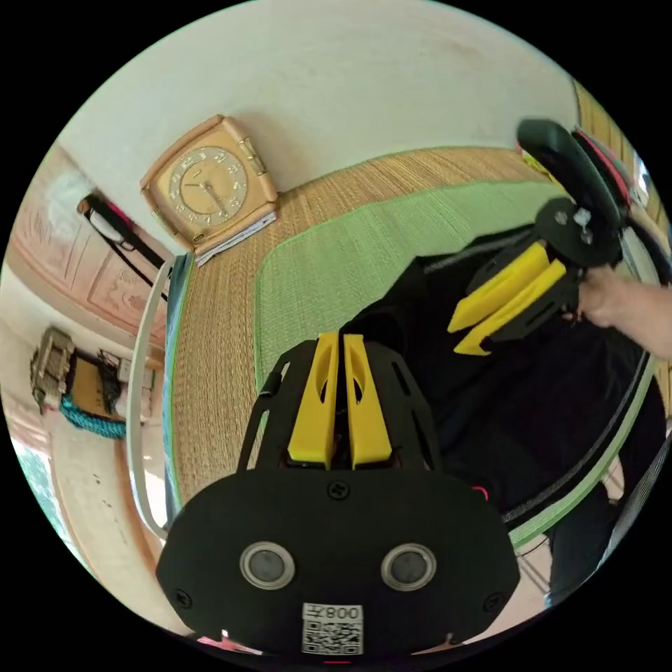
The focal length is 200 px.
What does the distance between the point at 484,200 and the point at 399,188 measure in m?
0.265

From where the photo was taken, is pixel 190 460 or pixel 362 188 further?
pixel 362 188

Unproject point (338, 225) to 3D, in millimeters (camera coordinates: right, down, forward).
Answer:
(-3, -320, 484)

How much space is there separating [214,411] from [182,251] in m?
0.707

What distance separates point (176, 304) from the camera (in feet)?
1.923

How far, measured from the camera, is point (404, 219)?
1.417 ft

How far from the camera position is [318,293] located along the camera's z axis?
16.66 inches

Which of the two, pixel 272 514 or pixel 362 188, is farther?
pixel 362 188

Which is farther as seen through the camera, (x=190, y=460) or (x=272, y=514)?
(x=190, y=460)

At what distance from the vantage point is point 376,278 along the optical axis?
1.298ft

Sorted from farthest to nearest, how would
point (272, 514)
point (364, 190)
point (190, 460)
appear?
point (364, 190) > point (190, 460) > point (272, 514)

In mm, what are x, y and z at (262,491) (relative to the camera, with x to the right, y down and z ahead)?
(-23, 44, 46)

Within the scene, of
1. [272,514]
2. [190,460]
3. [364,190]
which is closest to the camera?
[272,514]

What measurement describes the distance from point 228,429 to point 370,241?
53.8 centimetres

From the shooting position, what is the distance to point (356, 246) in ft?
1.447

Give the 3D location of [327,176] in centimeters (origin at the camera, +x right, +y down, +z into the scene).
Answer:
(-4.7, -64.8, 60.8)

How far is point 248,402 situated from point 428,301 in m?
0.399

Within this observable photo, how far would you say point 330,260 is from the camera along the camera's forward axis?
1.466ft

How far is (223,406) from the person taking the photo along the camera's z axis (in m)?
0.390

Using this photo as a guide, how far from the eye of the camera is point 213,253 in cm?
61.2

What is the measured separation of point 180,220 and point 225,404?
2.346 ft

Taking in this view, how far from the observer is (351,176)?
56.7 cm

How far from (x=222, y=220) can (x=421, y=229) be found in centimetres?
68.4
